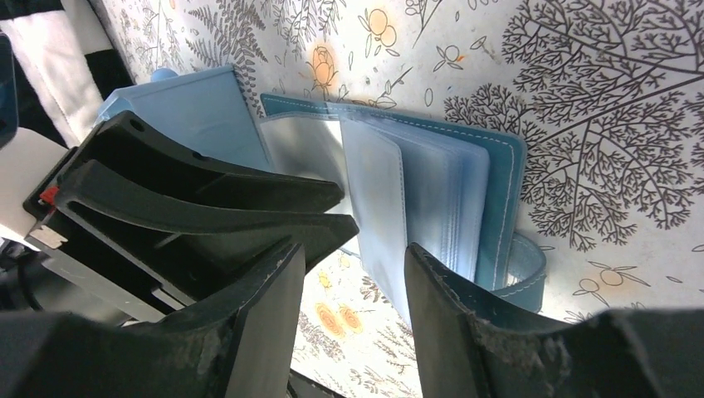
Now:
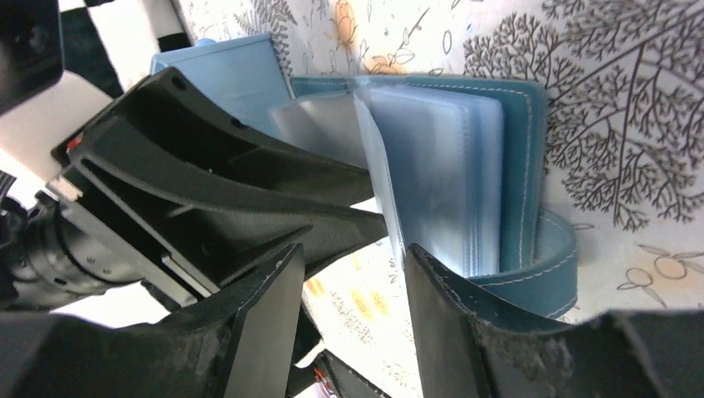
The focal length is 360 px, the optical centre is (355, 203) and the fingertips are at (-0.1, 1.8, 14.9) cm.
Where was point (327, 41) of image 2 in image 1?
[302, 80]
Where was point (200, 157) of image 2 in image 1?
[171, 190]
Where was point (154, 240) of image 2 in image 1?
[144, 273]
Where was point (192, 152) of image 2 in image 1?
[163, 186]
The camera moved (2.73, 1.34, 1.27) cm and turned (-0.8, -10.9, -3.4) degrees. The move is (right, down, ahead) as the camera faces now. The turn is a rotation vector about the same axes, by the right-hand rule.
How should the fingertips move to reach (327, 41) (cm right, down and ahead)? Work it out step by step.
Same point in image 1: (302, 80)
Lens distortion: small
Without the rotation = (302, 80) rotated by (0.8, 10.9, 3.4) degrees = (378, 74)
Shift in x = 378 - 327 = 51 px
Pixels from centre = 378 - 355 = 23 px
Depth = (focal length × move right - pixels from centre × move ahead) / shift = (360 × 2.73 - 23 × 1.27) / 51 = (982.8 - 29.21) / 51 = 953.59 / 51 = 18.7 cm
Right of the camera = (x - centre x) × depth / focal length = (327 - 355) × 18.7 / 360 = -1.5 cm
Down from the camera = (y - centre y) × depth / focal length = (41 - 203) × 18.7 / 360 = -8.4 cm
Offset = (right, down, depth) - fingertips = (-1.5, -8.4, 18.7) - (-0.1, 1.8, 14.9) = (-1.4, -10.2, 3.8) cm
Between the fingers? no
